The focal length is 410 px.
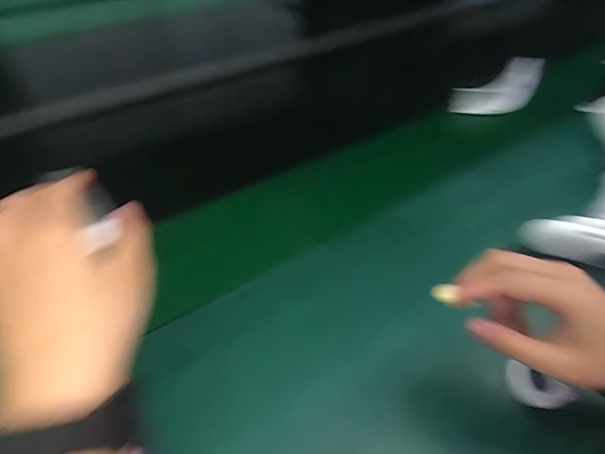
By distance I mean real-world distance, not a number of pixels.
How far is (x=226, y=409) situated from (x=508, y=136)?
0.605 meters

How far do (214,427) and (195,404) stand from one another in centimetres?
3.1

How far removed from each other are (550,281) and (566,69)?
63.8 centimetres

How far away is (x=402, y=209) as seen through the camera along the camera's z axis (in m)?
0.589

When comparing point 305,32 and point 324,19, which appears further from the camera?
point 305,32

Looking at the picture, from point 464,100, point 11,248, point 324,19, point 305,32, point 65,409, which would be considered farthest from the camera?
point 305,32

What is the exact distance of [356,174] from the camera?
60.1cm

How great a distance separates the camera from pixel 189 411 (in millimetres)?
425

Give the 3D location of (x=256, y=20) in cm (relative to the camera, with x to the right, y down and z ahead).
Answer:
(-16.6, -74.2, 148.0)

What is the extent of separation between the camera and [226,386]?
44.1cm

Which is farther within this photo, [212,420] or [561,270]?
[212,420]

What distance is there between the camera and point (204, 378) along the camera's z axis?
1.437ft

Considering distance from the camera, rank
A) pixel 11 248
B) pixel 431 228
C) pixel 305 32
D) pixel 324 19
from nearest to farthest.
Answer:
1. pixel 11 248
2. pixel 431 228
3. pixel 324 19
4. pixel 305 32

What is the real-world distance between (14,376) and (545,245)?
0.502 metres

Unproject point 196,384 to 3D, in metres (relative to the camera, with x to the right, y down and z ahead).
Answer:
(-0.112, 0.166, 0.435)

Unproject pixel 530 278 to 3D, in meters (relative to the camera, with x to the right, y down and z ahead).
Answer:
(0.152, 0.034, 0.275)

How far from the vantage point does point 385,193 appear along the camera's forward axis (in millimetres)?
594

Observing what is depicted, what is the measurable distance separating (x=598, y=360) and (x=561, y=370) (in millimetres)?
22

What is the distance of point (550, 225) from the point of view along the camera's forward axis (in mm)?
455

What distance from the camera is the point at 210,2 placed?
4.964ft

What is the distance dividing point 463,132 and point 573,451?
48.3 cm

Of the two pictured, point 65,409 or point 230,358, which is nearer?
point 65,409

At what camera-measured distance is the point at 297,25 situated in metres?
1.397
